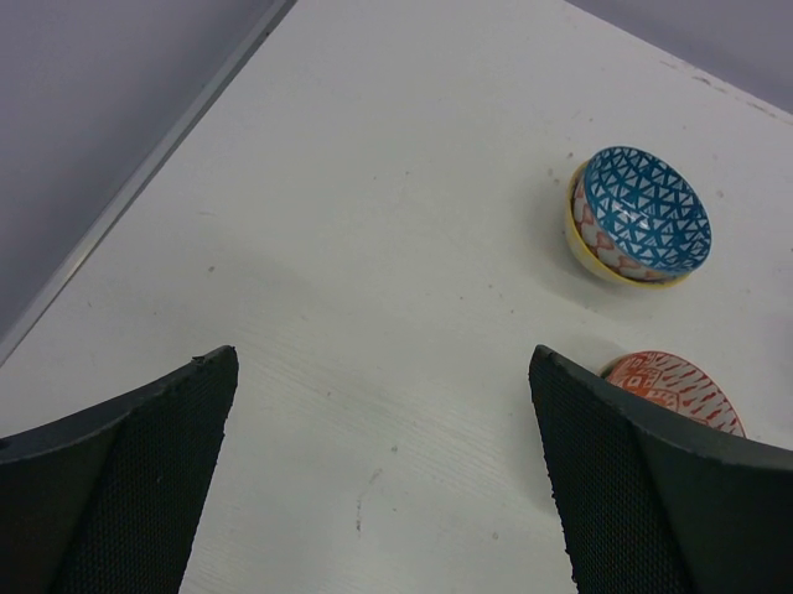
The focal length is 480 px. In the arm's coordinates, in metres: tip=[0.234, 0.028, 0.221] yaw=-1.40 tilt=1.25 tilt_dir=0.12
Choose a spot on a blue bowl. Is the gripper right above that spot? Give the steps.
Blue bowl: pixel (642, 203)
Spot straight below the gripper: (339, 450)
Offset right in the image ≈ 0.251 m
Offset up in the image ≈ 0.208 m
Image right, in the arm's axes = (cos(yaw), sin(yaw)) = (cos(-1.40), sin(-1.40)) = (0.170, -0.985)
Image up, in the arm's axes = (-sin(yaw), cos(yaw)) = (0.985, 0.170)
Move = offset right · image right + offset up · image up = 0.251 · (0.170, -0.985) + 0.208 · (0.985, 0.170) = (0.248, -0.212) m
Target = tip + move = (0.234, 0.028) + (0.248, -0.212) = (0.482, -0.184) m
Distance to move = √(0.248² + (-0.212)²) = 0.326 m
Lined up (within 0.02 m)? 0.326 ≥ 0.02, so no
